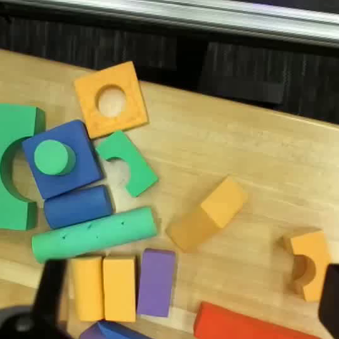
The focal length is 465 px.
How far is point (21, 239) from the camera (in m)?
0.484
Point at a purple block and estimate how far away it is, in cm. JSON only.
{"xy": [157, 282], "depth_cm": 43.7}
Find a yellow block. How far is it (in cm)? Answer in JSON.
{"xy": [119, 290], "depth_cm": 43.8}
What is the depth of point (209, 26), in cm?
51.4
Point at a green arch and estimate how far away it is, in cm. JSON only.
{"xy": [0, 164], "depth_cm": 45.1}
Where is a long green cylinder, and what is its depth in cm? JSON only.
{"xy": [95, 233], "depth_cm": 44.1}
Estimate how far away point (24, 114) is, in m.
0.443
